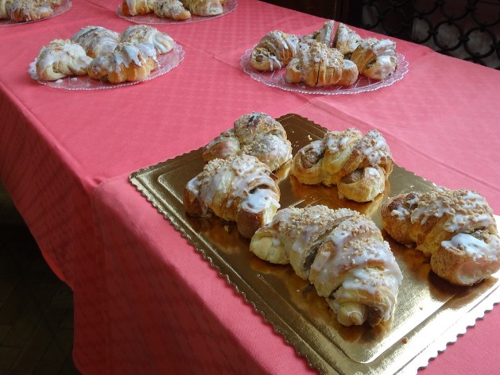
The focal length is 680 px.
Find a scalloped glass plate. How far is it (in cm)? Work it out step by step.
Position in the image: (326, 90)
Edges: (245, 72), (402, 77)
Size in the image = sqrt((402 - 245)**2 + (77 - 72)**2) = 157 px
True size ~ 28.8 cm
Depth = focal length * true size / size in the image = 680 * 28.8 / 157 = 124.7 cm
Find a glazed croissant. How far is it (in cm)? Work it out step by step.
Position in the image: (335, 259)
Edges: (273, 218), (396, 300)
Size in the image = sqrt((396 - 273)**2 + (300 - 218)**2) = 148 px
True size ~ 16.8 cm
Depth = focal length * true size / size in the image = 680 * 16.8 / 148 = 77.2 cm
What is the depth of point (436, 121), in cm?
110.6
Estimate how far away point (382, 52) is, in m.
1.229
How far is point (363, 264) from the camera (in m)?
0.759
